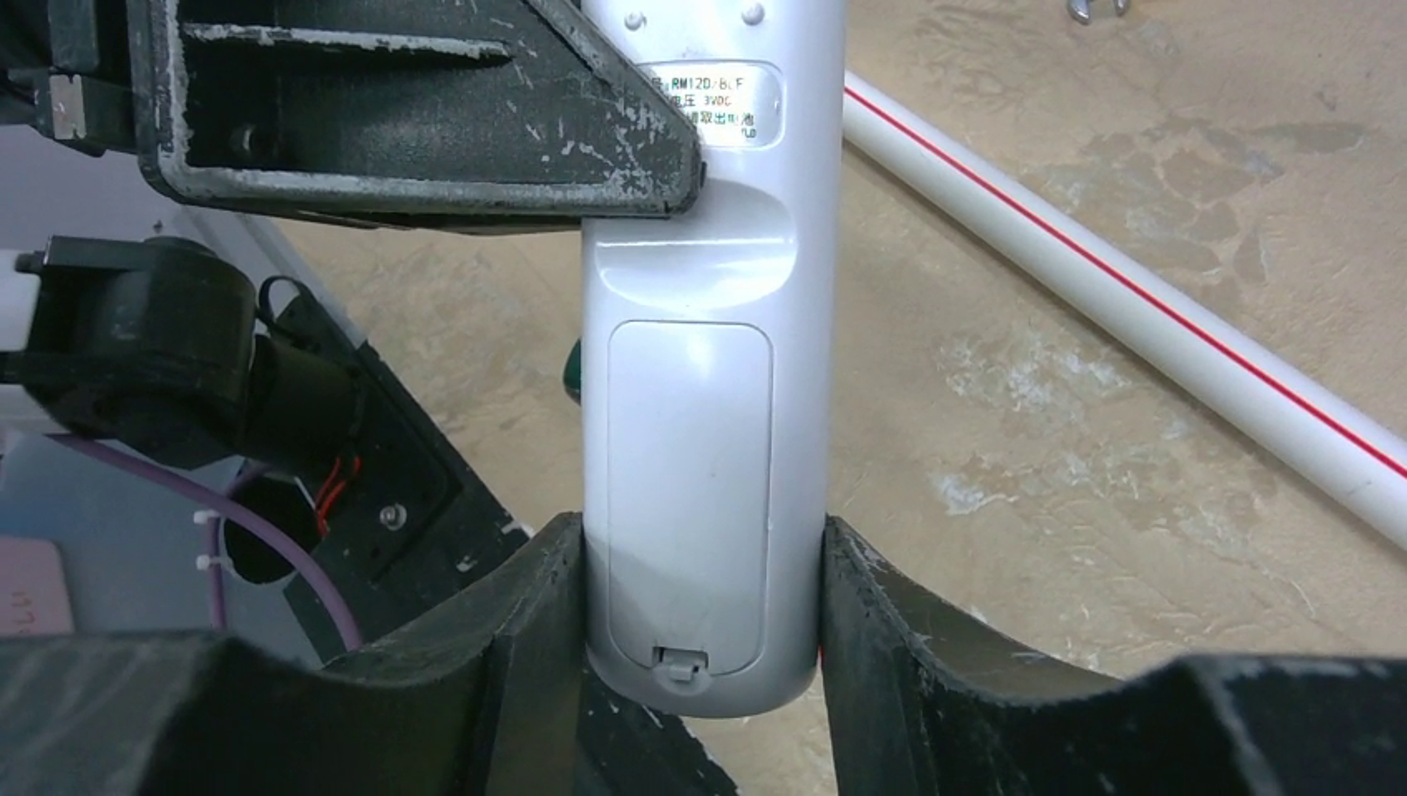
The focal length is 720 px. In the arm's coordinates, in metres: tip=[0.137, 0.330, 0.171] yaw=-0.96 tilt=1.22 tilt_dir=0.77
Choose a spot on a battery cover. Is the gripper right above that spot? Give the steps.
Battery cover: pixel (689, 481)
Going straight down, the gripper lands at: (707, 535)
Error right in the image ≈ 0.010 m, ignoring height (the point only appears left of the landing spot because of the viewpoint)
Error up in the image ≈ 0.003 m
Image right, in the arm's axes = (cos(yaw), sin(yaw)) = (cos(-0.96), sin(-0.96)) = (0.574, -0.819)
Image up, in the arm's axes = (-sin(yaw), cos(yaw)) = (0.819, 0.574)
Move = error right * image right + error up * image up = 0.010 * (0.574, -0.819) + 0.003 * (0.819, 0.574) = (0.008, -0.006) m
Goal = tip + move = (0.137, 0.330) + (0.008, -0.006) = (0.145, 0.324) m
Length of the move = sqrt(0.008^2 + (-0.006)^2) = 0.010 m
Lined up (within 0.02 m)? 0.010 < 0.02, so yes
